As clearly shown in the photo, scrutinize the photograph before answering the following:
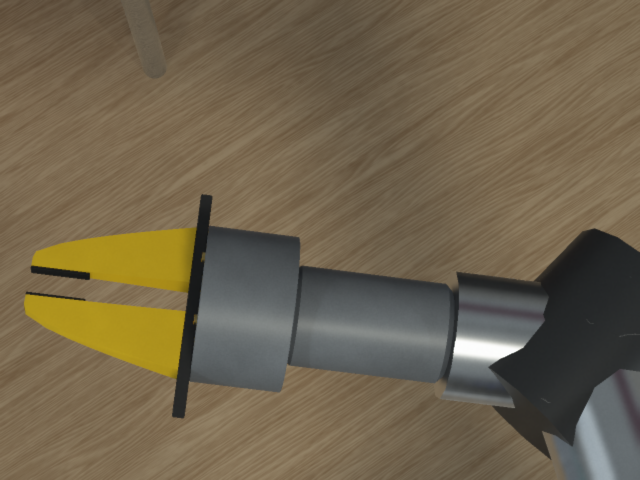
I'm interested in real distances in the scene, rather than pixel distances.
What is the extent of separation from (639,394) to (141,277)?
0.805 feet

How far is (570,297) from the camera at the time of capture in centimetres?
74.4

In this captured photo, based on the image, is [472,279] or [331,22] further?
[331,22]

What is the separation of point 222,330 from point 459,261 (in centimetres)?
104.2

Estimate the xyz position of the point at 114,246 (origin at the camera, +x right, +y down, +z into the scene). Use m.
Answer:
(-0.101, 0.003, 0.764)

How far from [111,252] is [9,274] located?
101.1 cm

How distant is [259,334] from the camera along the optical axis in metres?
0.72

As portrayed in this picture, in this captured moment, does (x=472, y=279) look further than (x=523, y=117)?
No

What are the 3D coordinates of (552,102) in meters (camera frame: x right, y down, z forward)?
(0.269, -0.159, 1.790)

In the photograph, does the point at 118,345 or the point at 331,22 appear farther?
the point at 331,22

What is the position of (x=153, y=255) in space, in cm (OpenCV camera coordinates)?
(-8.2, 0.8, 76.3)

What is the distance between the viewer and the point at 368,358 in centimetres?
74.5

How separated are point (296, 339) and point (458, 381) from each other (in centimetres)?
8.1

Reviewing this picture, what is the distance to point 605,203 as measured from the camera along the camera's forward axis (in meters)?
1.76

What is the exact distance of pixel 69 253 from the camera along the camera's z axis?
2.492ft

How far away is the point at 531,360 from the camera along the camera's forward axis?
0.73m

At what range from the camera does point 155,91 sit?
5.885 feet

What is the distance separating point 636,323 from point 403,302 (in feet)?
0.36

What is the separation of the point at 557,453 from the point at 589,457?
0.02 metres

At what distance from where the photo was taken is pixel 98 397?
170.8cm

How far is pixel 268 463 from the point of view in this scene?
1690mm
